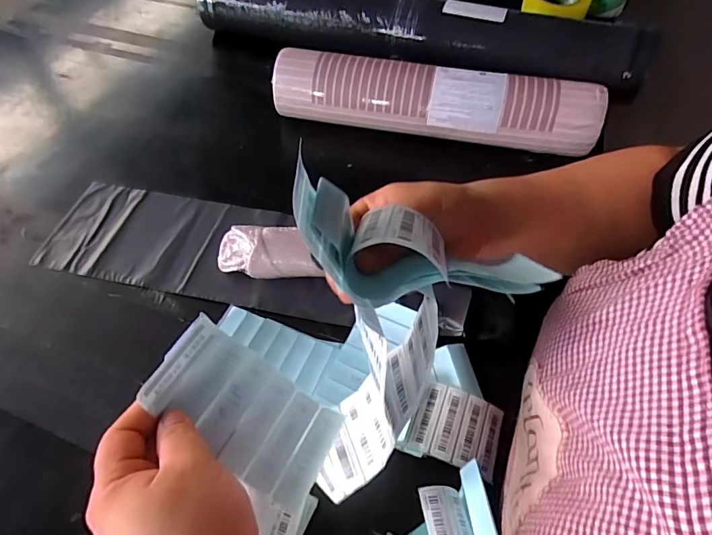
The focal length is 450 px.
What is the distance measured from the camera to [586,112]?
60.0 cm

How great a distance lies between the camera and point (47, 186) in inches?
25.47

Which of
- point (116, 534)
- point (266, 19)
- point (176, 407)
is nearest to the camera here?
point (116, 534)

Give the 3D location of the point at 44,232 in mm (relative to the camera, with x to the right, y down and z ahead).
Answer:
(-424, -48, 607)

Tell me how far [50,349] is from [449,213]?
0.470 m

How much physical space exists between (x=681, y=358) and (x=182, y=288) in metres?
0.492

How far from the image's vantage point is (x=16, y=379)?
1.578 ft

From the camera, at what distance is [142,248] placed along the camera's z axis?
0.585 meters

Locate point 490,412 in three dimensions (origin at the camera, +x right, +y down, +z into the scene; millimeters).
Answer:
(134, 145, 446)

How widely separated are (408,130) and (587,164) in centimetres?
33.4

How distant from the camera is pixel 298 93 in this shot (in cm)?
67.2

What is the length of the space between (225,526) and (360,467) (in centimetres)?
15.3

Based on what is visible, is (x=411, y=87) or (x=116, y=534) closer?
(x=116, y=534)

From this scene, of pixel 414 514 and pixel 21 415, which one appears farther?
pixel 21 415

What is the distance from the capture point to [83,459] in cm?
43.8

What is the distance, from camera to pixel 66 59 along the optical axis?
822 millimetres

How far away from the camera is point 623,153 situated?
0.389 m

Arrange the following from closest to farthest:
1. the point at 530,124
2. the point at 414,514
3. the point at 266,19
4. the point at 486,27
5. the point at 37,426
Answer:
the point at 414,514 → the point at 37,426 → the point at 530,124 → the point at 486,27 → the point at 266,19

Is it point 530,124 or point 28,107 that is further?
point 28,107

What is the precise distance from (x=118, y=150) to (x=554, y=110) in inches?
25.12

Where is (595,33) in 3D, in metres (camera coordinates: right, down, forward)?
(0.369, -0.360, 0.686)

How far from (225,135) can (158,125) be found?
0.349 ft

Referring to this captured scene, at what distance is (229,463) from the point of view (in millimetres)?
287
